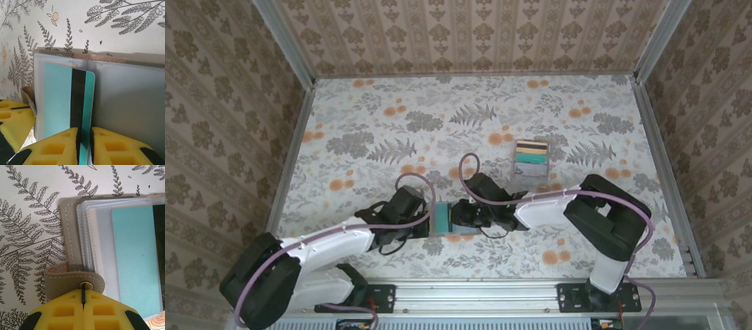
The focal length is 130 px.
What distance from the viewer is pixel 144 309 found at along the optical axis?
10.3cm

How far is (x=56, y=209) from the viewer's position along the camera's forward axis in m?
0.090

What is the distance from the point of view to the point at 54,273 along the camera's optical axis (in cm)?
8.3

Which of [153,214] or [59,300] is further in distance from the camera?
[153,214]

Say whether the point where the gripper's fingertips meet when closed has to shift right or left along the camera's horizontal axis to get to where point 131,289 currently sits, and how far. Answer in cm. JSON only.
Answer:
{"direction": "right", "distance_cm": 3.6}

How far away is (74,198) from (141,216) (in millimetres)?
50

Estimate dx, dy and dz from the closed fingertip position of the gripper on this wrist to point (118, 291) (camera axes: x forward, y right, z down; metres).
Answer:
(0.002, 0.025, -0.003)

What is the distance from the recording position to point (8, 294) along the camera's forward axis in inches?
3.29

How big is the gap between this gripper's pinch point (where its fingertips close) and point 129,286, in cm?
3.5

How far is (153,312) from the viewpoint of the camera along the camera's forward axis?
0.346 feet

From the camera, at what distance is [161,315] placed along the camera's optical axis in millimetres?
125

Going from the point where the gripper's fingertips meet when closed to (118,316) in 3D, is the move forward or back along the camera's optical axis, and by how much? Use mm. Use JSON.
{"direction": "back", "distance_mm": 34}

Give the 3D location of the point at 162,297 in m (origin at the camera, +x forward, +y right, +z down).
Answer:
(0.107, 0.064, 0.040)

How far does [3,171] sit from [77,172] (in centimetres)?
4.7

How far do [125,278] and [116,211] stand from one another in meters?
0.047

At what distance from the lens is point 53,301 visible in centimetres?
7.4

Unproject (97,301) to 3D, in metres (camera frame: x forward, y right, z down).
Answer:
(0.073, 0.008, 0.029)

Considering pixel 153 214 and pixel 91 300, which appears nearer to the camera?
pixel 91 300

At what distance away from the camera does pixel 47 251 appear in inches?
3.54

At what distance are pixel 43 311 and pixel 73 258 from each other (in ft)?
0.127

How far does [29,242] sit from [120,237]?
6.1 cm

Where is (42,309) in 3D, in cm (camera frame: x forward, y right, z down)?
(6.6, -2.0, 3.1)

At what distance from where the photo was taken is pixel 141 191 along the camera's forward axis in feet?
0.367

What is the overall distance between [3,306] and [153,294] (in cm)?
10.7
